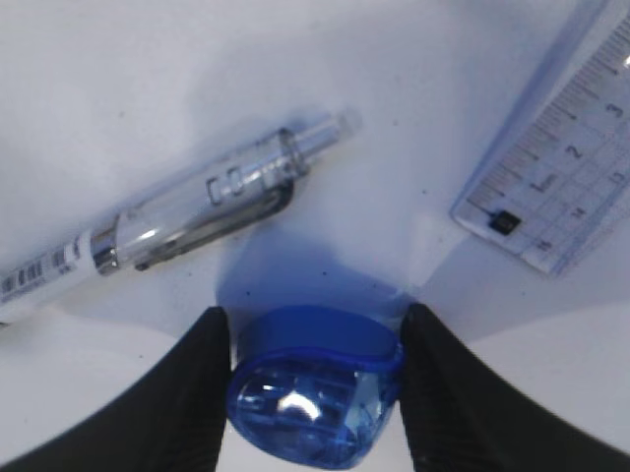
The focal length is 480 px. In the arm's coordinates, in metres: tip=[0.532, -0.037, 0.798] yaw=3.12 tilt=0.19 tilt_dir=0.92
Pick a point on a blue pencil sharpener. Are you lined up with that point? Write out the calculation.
Blue pencil sharpener: pixel (313, 390)
Spot straight below the gripper: (312, 318)
Gap right in the image ≈ 0.002 m
Gap up in the image ≈ -0.002 m
Image right, in the arm's axes = (cos(yaw), sin(yaw)) = (cos(3.12), sin(3.12)) = (-1.000, 0.022)
Image up, in the arm's axes = (-sin(yaw), cos(yaw)) = (-0.022, -1.000)
Move = gap right × image right + gap up × image up = 0.002 × (-1.000, 0.022) + (-0.002) × (-0.022, -1.000) = (-0.002, 0.002) m
New position = tip + move = (0.532, -0.037) + (-0.002, 0.002) = (0.530, -0.035) m
Length of the move = √((-0.002)² + 0.002²) = 0.003 m
Lined up (within 0.02 m)? 0.003 < 0.02, so yes
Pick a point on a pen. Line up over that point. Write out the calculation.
Pen: pixel (243, 187)
Spot straight below the gripper: (312, 318)
Gap right in the image ≈ -0.013 m
Gap up in the image ≈ 0.040 m
Image right, in the arm's axes = (cos(yaw), sin(yaw)) = (cos(3.12), sin(3.12)) = (-1.000, 0.022)
Image up, in the arm's axes = (-sin(yaw), cos(yaw)) = (-0.022, -1.000)
Move = gap right × image right + gap up × image up = -0.013 × (-1.000, 0.022) + 0.040 × (-0.022, -1.000) = (0.012, -0.040) m
New position = tip + move = (0.532, -0.037) + (0.012, -0.040) = (0.544, -0.077) m
Length of the move = √(0.012² + (-0.040)²) = 0.042 m
Lined up before moving (within 0.02 m)? 0.042 ≥ 0.02, so no
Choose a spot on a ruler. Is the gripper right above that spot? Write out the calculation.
Ruler: pixel (547, 197)
Spot straight below the gripper: (312, 318)
Gap right in the image ≈ 0.049 m
Gap up in the image ≈ 0.036 m
Image right, in the arm's axes = (cos(yaw), sin(yaw)) = (cos(3.12), sin(3.12)) = (-1.000, 0.022)
Image up, in the arm's axes = (-sin(yaw), cos(yaw)) = (-0.022, -1.000)
Move = gap right × image right + gap up × image up = 0.049 × (-1.000, 0.022) + 0.036 × (-0.022, -1.000) = (-0.050, -0.035) m
New position = tip + move = (0.532, -0.037) + (-0.050, -0.035) = (0.482, -0.072) m
Length of the move = √((-0.050)² + (-0.035)²) = 0.061 m
Lined up (within 0.02 m)? 0.061 ≥ 0.02, so no
